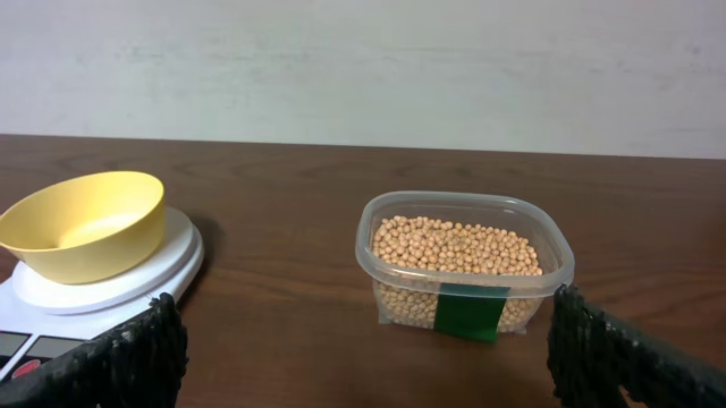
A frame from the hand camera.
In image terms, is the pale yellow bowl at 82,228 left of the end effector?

Yes

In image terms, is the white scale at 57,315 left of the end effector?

Yes

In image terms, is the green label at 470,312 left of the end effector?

No

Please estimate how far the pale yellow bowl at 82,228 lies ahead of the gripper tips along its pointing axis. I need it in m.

0.222

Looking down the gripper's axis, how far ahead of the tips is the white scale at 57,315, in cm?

14.8

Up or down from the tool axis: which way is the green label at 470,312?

down

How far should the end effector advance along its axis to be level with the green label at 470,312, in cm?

13.9

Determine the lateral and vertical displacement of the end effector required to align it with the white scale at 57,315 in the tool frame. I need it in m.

0.236 to the left; 0.127 down

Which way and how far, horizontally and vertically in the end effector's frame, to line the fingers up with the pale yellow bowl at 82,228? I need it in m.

0.257 to the left; 0.090 down

